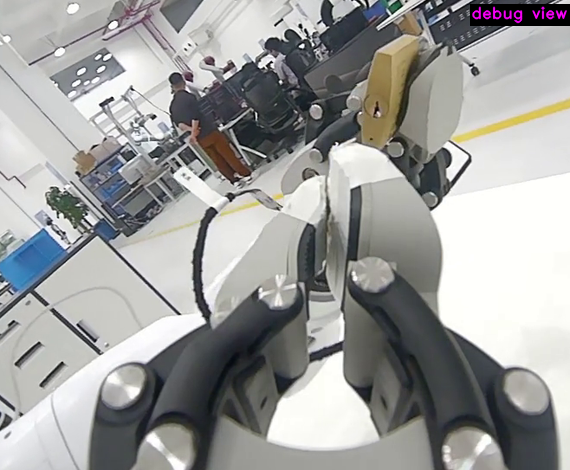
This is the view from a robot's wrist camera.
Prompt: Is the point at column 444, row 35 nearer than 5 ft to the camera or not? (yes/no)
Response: no

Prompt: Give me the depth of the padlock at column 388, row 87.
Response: 0.5 ft

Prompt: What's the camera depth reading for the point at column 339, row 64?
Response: 11.5 ft

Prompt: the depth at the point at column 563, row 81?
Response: 6.8 ft

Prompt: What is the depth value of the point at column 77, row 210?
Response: 18.2 ft

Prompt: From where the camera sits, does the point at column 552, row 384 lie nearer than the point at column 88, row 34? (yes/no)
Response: yes

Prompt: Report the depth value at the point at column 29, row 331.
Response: 6.7 ft

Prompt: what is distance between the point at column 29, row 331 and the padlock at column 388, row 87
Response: 7.5 ft

